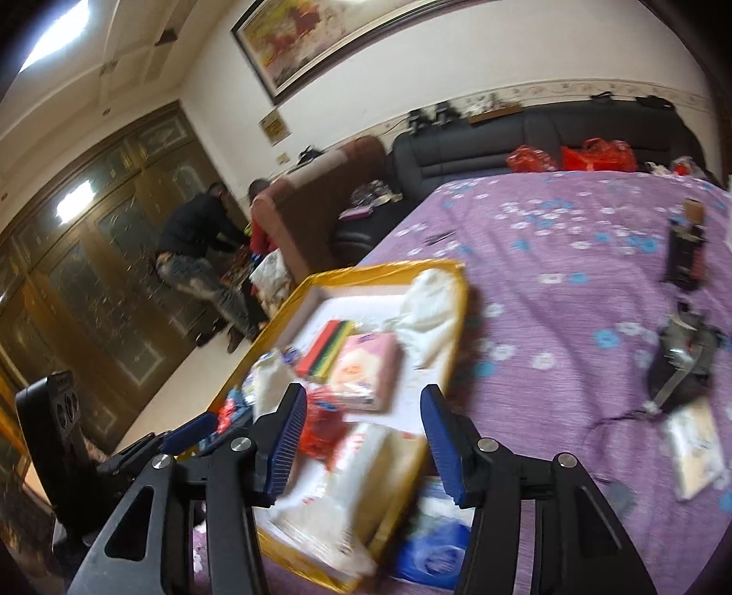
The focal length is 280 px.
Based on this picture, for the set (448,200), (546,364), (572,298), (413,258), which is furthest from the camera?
(448,200)

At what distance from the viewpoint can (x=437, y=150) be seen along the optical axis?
4.239 ft

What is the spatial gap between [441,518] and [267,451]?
123 mm

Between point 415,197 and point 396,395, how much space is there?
4.856 feet

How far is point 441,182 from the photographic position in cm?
136.0

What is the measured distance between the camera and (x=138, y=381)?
2.191m

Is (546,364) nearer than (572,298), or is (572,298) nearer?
(546,364)

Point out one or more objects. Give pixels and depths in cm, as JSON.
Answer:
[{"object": "blue pack", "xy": [434, 549], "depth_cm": 11.5}, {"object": "plastic-wrapped white pack", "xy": [361, 480], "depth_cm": 14.2}]

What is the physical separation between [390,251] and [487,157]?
3.665 feet

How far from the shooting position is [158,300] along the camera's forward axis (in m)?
2.360

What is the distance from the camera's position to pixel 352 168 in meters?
1.490

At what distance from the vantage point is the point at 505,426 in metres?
0.179

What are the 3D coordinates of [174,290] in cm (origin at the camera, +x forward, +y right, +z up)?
(249.2, -198.1, 26.5)

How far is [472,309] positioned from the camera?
0.287 metres

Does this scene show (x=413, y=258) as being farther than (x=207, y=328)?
No

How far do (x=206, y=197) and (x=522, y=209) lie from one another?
77.13 inches

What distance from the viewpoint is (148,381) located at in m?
2.274

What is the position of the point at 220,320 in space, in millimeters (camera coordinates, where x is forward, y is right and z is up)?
(2750, -1506, -45)
